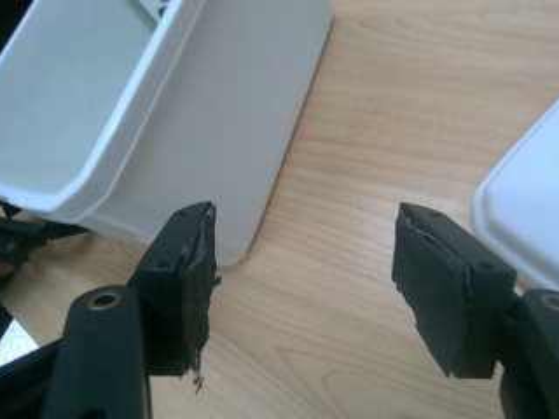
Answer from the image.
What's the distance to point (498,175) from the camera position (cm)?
The depth is 16.8 cm.
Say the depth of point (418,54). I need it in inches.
Roughly 9.7 in.
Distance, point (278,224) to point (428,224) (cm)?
Around 16.1 cm, point to point.
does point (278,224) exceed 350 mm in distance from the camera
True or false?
False
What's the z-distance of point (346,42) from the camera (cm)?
Point (346,42) sits about 28.1 cm away.
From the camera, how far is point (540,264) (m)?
Somewhere near 0.151 m.
